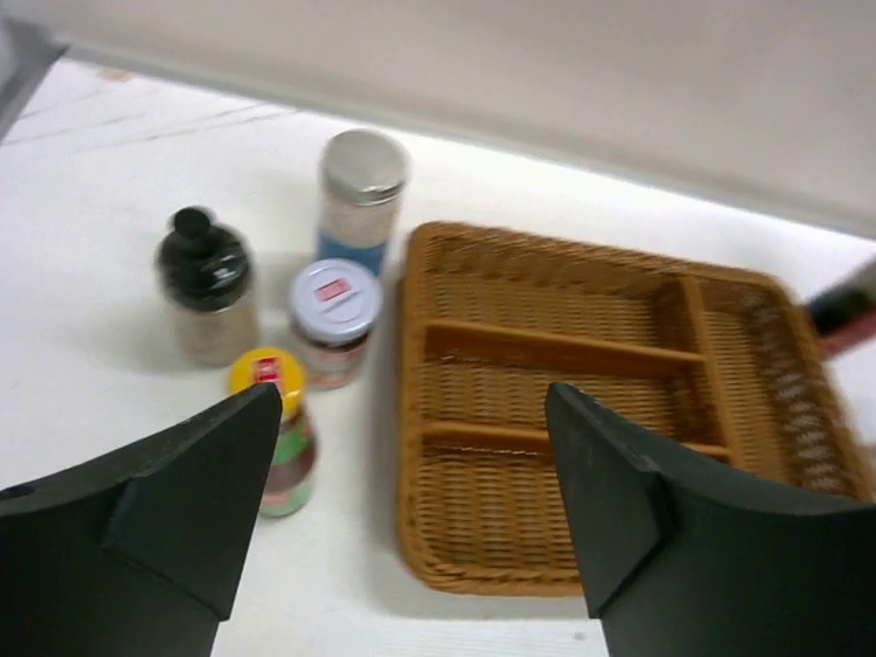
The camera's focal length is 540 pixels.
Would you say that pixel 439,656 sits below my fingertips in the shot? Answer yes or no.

yes

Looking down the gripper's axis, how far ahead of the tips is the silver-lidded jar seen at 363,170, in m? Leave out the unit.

0.226

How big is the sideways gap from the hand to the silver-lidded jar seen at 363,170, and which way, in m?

left 0.038

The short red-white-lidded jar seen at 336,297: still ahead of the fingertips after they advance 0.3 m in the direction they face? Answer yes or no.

no

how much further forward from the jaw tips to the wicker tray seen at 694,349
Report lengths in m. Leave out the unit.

0.210

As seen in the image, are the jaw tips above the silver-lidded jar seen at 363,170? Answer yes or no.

no

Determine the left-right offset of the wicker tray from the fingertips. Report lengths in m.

right 0.243

